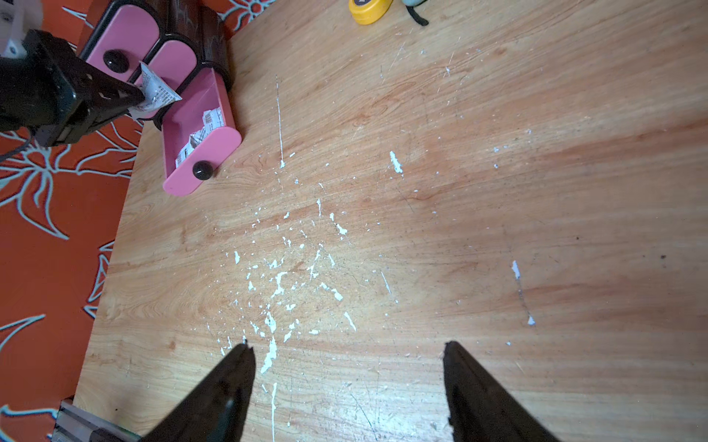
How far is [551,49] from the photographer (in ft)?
0.697

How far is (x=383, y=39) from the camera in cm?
31.3

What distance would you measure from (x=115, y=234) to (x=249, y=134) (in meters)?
0.547

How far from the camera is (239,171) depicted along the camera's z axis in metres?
0.399

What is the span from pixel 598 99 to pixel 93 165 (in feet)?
3.240

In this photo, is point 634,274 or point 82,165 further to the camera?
point 82,165

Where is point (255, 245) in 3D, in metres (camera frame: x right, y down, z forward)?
(-0.124, 0.037, 0.336)

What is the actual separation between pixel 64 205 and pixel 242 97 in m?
0.549

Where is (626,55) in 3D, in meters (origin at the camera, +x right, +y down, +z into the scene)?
(0.210, -0.112, 0.185)

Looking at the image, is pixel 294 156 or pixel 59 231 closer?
pixel 294 156

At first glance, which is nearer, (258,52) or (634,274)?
(634,274)

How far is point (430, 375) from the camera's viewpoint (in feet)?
0.646

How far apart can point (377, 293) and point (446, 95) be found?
0.197 meters

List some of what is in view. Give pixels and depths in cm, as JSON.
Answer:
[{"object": "worktop", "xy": [458, 191], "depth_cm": 22.1}]

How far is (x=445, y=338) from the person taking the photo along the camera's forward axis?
19.8 centimetres

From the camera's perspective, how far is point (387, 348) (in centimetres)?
21.8

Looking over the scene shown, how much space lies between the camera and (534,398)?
0.164 m

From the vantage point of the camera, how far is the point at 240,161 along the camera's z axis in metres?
0.405
